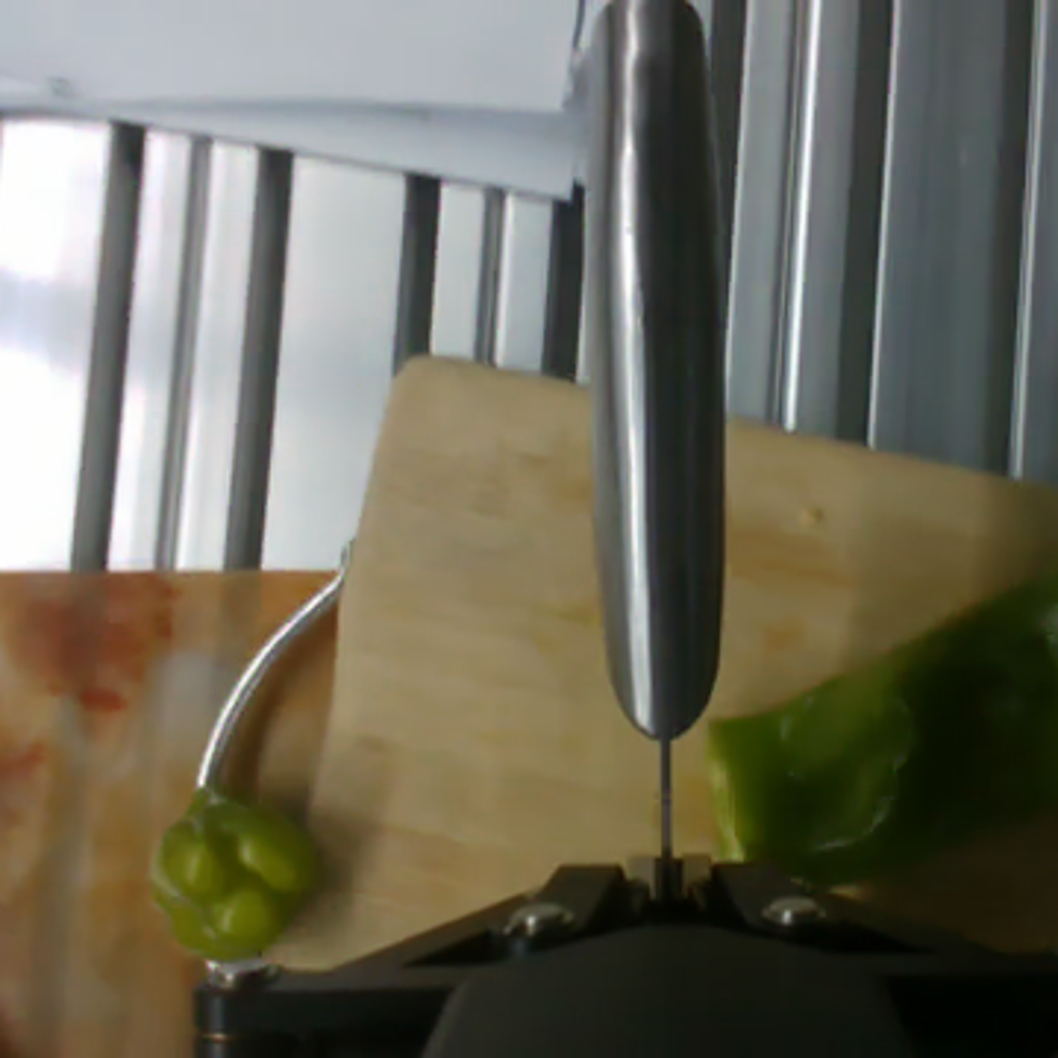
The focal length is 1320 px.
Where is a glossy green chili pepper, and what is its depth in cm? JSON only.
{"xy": [1047, 695], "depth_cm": 29.5}
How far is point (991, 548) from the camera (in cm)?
33.3
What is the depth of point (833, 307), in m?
0.354
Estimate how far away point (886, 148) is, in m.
0.356
